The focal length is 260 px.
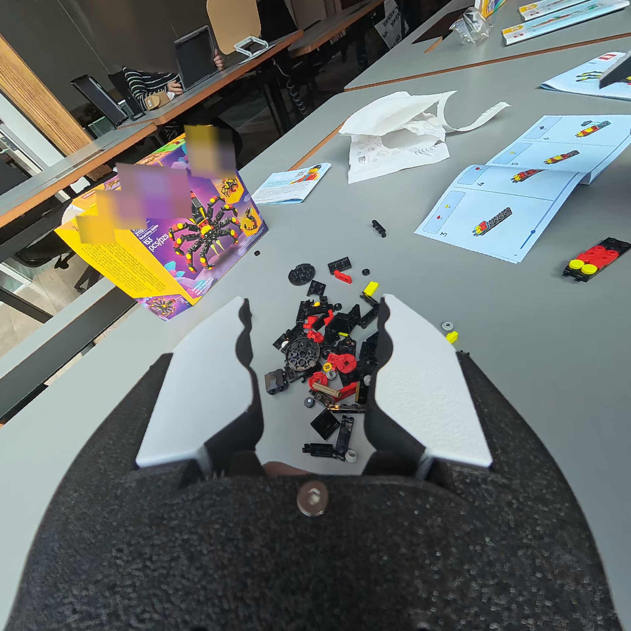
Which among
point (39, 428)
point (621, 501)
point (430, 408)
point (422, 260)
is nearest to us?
point (430, 408)

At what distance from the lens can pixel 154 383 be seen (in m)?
0.077

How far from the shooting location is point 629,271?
0.193m

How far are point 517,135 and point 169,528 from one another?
488 mm

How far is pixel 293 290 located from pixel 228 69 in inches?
84.66

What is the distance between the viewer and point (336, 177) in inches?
16.92

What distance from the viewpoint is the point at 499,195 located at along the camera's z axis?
25.8 cm

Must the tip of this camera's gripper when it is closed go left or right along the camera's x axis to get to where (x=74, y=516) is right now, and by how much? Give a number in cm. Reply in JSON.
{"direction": "left", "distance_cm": 4.5}

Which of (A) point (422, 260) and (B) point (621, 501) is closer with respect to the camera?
(B) point (621, 501)

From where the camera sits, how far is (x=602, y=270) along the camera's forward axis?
0.654ft

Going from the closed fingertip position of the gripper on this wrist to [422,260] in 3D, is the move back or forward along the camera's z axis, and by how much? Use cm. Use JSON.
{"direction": "forward", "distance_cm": 12.0}

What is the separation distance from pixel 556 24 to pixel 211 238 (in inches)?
30.11

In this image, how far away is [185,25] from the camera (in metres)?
3.013

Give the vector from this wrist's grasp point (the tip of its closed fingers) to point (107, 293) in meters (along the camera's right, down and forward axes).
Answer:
(-0.343, -0.027, 0.294)

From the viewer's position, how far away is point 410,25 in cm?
308.9

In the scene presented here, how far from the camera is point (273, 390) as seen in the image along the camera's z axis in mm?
219

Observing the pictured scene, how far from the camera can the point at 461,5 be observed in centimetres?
86.6

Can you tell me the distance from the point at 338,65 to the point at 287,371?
4496 mm

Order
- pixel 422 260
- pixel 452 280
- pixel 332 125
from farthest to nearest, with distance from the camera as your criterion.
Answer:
pixel 332 125, pixel 422 260, pixel 452 280

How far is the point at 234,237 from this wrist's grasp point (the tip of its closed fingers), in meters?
0.255

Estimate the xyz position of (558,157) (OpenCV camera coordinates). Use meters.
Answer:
(0.265, -0.172, 0.288)

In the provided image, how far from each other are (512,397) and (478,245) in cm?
14.5

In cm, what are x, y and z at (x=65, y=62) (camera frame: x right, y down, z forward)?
(-233.7, -237.0, 247.8)

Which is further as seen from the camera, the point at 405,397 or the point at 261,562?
the point at 405,397

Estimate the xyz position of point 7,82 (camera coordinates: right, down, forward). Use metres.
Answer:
(-1.721, -1.297, 1.477)

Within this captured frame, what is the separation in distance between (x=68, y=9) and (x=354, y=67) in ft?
9.166

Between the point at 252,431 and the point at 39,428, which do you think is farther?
the point at 39,428
